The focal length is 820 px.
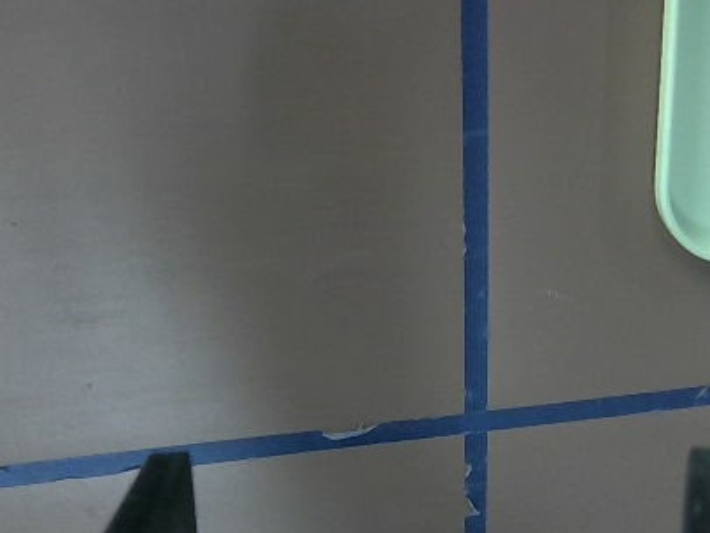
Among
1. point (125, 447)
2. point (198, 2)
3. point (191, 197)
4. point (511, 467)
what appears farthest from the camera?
point (511, 467)

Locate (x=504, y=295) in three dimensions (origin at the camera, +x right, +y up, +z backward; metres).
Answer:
(0.058, -0.011, -0.320)

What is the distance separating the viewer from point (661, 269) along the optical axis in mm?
324

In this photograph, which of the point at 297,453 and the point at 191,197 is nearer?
the point at 191,197

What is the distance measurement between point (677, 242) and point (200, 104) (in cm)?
19.0

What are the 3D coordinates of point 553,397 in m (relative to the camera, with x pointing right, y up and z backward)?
(0.082, -0.054, -0.338)

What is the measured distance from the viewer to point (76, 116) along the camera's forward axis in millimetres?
280

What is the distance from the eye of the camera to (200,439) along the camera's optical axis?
1.068 feet

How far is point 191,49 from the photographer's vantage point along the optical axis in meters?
0.277

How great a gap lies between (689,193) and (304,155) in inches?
5.86

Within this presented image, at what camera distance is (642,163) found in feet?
1.012

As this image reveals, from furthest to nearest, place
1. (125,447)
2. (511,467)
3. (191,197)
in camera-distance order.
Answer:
(511,467)
(125,447)
(191,197)

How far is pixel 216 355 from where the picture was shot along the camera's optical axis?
315 mm

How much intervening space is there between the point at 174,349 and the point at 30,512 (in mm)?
91

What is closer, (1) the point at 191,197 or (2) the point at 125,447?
(1) the point at 191,197

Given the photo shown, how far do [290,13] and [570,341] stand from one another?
0.550 feet

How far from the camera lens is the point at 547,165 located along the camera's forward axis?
11.99 inches

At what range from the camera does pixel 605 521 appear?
36.3 cm

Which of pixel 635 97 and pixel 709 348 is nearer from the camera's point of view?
pixel 635 97

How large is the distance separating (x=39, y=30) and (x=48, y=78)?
1.5 centimetres

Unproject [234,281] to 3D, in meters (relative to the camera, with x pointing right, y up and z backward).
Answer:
(-0.045, -0.006, -0.306)

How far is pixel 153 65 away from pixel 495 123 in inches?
4.76

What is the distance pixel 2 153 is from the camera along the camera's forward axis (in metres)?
0.282
